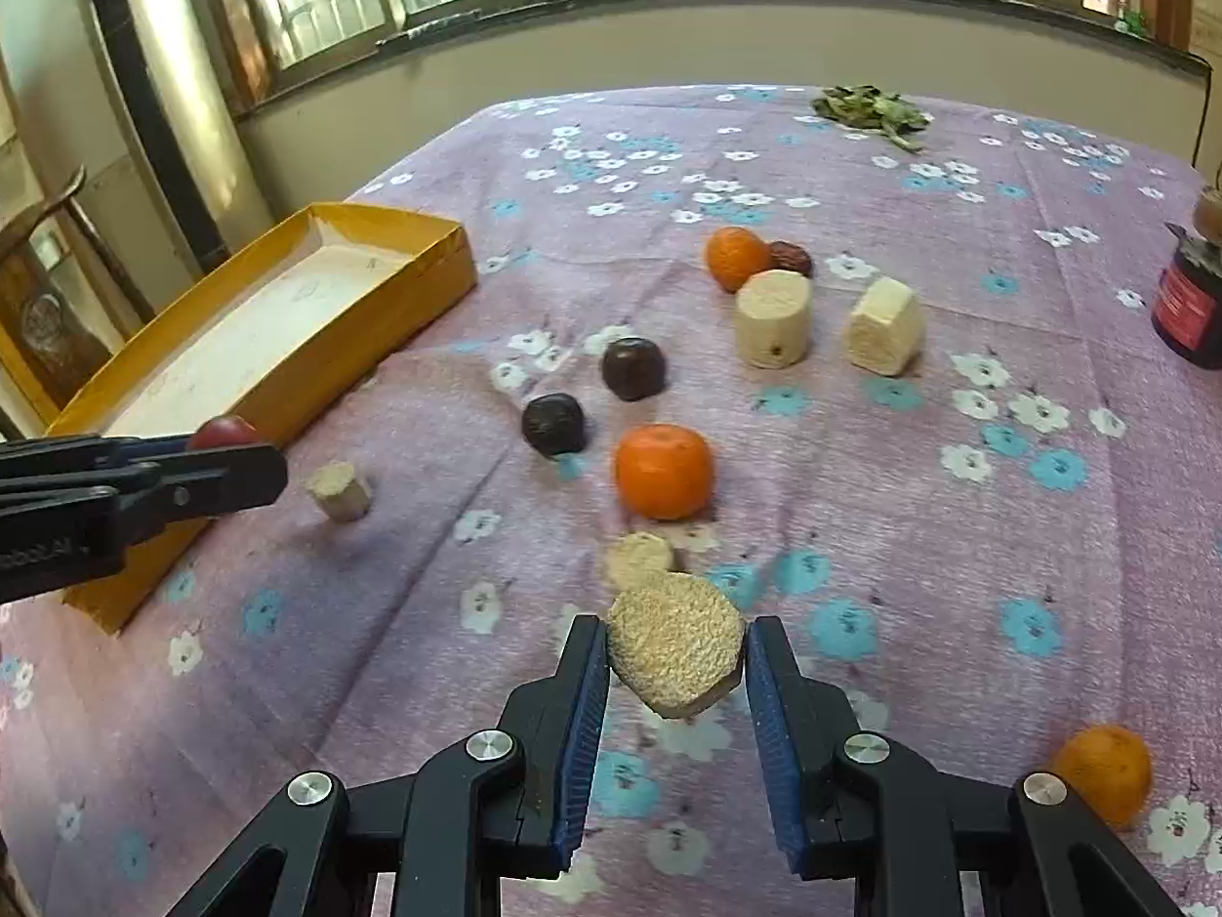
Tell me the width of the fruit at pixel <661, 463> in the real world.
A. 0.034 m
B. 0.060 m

A

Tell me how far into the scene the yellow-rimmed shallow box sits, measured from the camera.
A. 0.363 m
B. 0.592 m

A

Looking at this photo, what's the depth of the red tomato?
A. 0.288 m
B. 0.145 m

B

